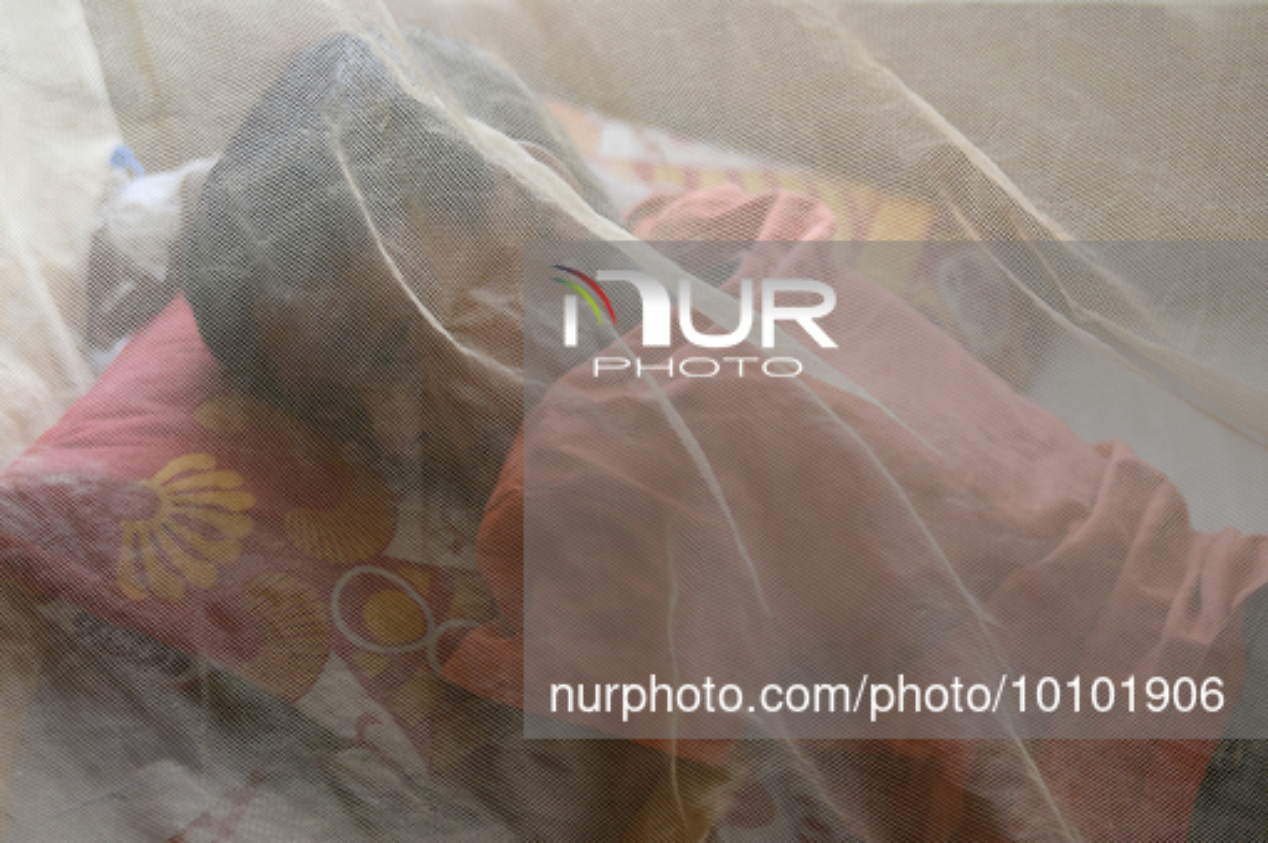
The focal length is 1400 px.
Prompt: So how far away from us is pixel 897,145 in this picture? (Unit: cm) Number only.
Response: 65.5

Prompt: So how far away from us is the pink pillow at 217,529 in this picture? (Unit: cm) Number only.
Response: 67.9

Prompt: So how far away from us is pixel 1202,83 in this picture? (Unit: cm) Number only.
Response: 64.8

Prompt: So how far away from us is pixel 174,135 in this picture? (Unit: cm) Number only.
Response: 70.2

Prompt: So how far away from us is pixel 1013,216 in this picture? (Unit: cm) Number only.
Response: 64.7

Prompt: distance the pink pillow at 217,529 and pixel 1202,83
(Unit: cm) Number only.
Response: 50.8

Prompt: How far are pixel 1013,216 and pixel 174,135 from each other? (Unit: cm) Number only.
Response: 40.8

